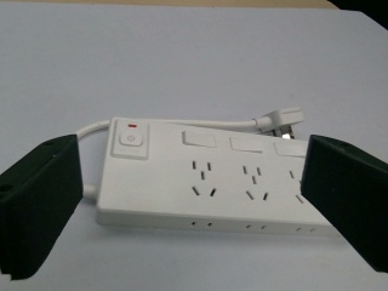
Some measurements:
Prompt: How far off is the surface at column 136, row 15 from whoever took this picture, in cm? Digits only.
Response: 38.4

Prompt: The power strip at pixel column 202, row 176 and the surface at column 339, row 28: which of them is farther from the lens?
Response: surface at column 339, row 28

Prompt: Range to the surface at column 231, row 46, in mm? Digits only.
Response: 392

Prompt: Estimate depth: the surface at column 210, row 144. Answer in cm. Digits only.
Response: 23.0

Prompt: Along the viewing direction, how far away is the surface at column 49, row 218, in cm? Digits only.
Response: 7.2

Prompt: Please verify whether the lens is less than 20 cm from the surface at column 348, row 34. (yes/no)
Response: No.

